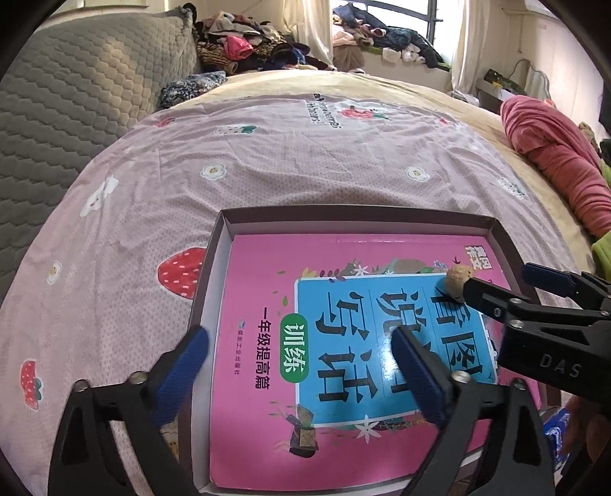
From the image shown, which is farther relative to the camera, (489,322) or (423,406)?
(489,322)

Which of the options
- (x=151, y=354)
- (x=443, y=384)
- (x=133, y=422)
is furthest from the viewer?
(x=151, y=354)

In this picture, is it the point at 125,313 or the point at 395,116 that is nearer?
the point at 125,313

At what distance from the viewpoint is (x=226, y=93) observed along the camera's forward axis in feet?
2.146

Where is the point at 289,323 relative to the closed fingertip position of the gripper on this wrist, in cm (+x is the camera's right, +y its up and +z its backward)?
(-0.9, -1.1, -4.0)

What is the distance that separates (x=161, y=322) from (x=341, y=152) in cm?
30.1

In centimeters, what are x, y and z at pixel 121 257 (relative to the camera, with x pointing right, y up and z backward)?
(-19.7, 0.5, -20.2)

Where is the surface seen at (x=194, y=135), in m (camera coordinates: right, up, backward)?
(-0.199, 0.233, -0.358)

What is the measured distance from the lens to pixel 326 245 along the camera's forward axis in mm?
212

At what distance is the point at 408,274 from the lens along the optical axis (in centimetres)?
19.5

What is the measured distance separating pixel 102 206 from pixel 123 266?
0.494 ft

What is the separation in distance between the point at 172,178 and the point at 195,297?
0.216 m

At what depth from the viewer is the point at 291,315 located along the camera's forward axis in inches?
6.87

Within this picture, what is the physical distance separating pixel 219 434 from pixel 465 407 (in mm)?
144

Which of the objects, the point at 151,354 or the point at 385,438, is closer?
the point at 385,438

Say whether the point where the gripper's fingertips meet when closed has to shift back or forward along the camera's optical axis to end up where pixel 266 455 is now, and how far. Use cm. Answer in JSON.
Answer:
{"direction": "back", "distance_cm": 1.8}

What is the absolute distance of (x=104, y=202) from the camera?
0.843 feet

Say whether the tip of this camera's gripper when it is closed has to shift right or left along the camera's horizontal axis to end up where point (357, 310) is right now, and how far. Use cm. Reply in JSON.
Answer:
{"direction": "right", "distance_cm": 4.3}

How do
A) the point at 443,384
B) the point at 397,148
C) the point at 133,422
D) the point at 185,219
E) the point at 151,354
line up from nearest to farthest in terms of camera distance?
1. the point at 133,422
2. the point at 443,384
3. the point at 151,354
4. the point at 185,219
5. the point at 397,148

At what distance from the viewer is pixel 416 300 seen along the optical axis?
0.590ft

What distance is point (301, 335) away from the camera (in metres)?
0.165

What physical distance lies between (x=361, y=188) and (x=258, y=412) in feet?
0.764

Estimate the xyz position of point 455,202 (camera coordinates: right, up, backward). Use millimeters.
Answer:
(194, 76, -246)

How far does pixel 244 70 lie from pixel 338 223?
1.481 metres

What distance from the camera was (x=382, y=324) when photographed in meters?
0.169

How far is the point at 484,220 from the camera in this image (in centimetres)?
20.9

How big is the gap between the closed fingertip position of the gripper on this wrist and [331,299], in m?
0.057
